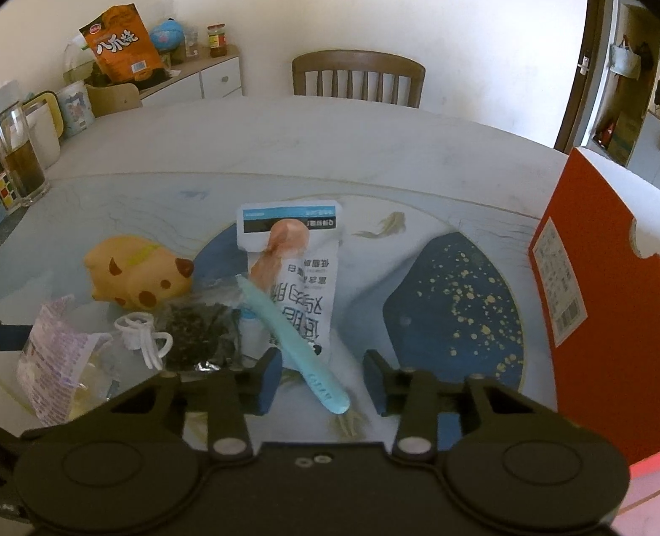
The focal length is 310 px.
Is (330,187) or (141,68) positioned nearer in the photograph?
(330,187)

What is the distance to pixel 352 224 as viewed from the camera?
257 millimetres

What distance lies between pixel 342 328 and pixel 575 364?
15.1 cm

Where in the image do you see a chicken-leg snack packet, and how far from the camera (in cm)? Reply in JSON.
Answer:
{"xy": [297, 269], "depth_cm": 19.4}

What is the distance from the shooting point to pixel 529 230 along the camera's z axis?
26.8cm

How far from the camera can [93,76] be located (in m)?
0.572

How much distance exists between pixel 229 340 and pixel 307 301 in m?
0.053

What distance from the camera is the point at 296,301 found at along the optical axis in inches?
7.21

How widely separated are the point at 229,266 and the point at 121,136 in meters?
0.448

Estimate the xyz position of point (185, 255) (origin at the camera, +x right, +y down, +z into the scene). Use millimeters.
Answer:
(-113, -11, 229)

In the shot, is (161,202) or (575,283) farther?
(161,202)

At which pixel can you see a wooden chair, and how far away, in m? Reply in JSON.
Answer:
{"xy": [358, 61], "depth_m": 0.900}

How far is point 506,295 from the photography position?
209 millimetres

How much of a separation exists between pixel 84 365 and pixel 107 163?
0.385 meters

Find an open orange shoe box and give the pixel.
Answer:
[603,290]

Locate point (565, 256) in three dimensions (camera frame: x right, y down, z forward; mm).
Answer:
(168, -10, 177)

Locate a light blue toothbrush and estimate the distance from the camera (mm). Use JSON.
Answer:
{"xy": [297, 348], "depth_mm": 159}

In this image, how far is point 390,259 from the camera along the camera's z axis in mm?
230

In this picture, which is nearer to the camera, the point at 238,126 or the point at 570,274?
the point at 570,274

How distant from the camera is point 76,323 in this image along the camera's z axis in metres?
0.177

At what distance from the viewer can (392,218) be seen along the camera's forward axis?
0.265 m
